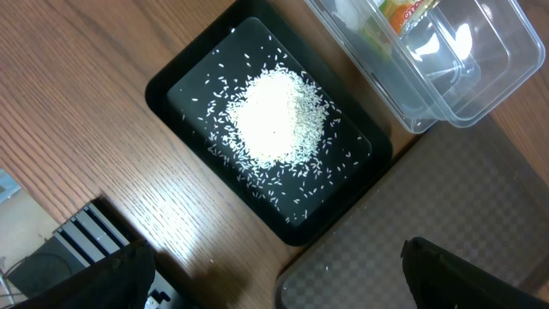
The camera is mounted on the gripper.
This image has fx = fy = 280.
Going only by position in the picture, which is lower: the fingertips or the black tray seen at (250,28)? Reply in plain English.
In the picture, the fingertips appear lower than the black tray seen at (250,28).
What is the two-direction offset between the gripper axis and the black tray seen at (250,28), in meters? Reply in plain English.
It's 0.03 m to the left and 0.06 m up.
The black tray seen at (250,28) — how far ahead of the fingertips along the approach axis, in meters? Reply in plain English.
0.33 m.
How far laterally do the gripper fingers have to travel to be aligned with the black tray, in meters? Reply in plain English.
Best guess: 0.03 m to the left.
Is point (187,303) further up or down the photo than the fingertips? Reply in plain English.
Point (187,303) is further down in the photo.
